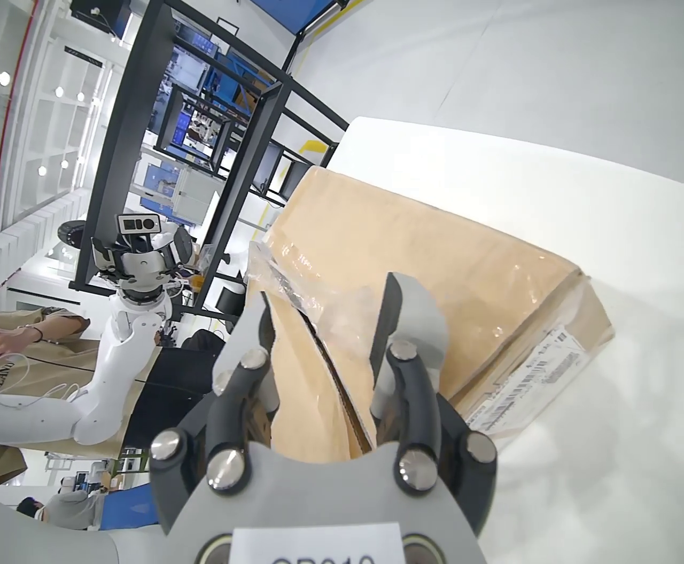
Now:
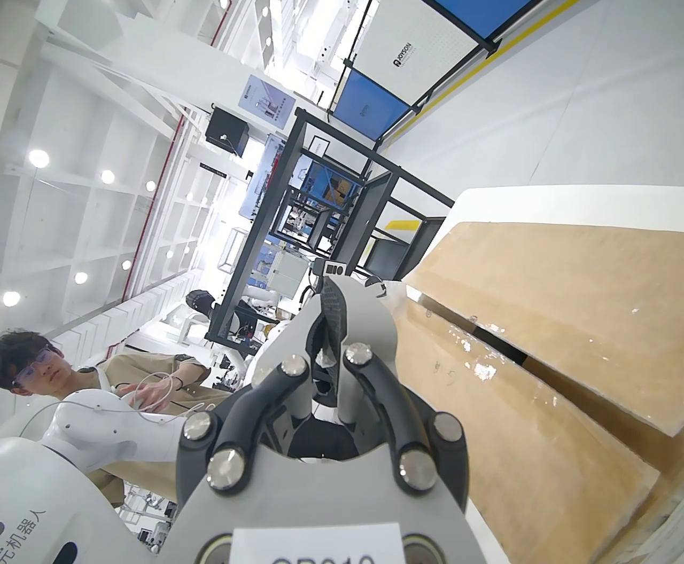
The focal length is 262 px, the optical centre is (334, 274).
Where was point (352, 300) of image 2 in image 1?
moved
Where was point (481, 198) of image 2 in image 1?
[371, 128]
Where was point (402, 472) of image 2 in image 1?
on the gripper
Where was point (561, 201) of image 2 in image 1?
[433, 143]
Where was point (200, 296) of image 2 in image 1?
[75, 229]
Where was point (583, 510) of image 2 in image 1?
hidden
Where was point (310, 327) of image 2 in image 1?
moved
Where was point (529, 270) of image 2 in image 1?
[341, 233]
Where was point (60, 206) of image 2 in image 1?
out of view
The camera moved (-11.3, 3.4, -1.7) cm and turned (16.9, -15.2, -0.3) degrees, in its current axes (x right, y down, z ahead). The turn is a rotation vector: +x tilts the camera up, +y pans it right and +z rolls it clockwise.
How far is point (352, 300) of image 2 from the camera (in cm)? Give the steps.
Same point in image 1: it moved, so can't triangulate
Depth by eye ~ 10.2 cm
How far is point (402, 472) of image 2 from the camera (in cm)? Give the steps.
Same point in image 1: it moves with the camera, so can't triangulate
Depth by eye ~ 5.4 cm
